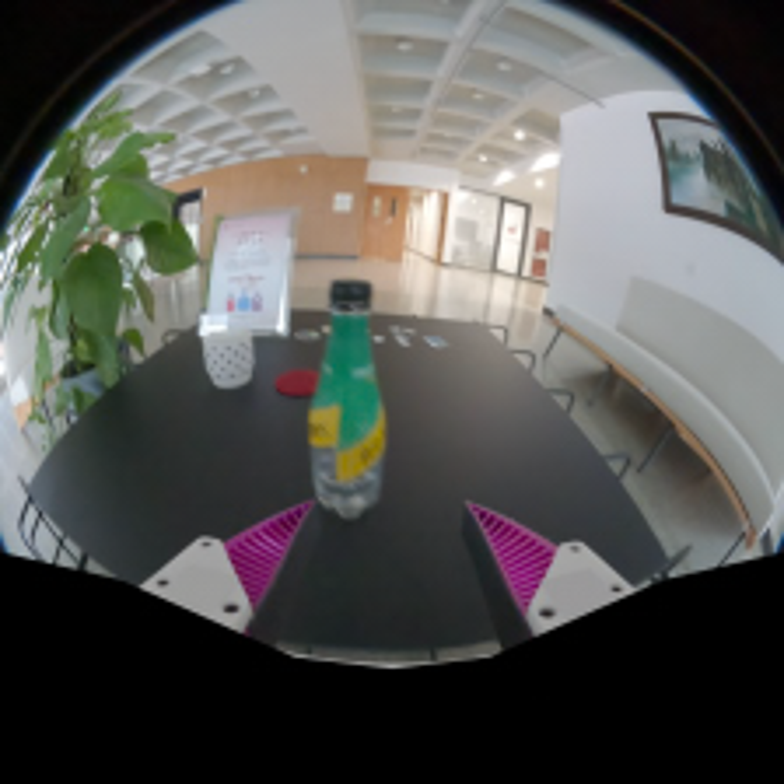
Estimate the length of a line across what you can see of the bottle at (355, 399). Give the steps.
Physical span ≈ 5.0 cm
Endpoints: (313, 399), (379, 399)
Span in pixels = 379 − 313 = 66 px
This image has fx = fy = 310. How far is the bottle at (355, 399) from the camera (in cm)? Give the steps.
Distance = focal length × physical span ÷ span in pixels = 310 × 5.0 ÷ 66 = 23.5 cm
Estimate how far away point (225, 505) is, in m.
0.26
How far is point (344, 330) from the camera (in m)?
0.20
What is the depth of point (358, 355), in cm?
21.2
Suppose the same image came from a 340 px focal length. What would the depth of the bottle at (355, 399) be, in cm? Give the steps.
Distance = focal length × physical span ÷ span in pixels = 340 × 5.0 ÷ 66 = 25.8 cm
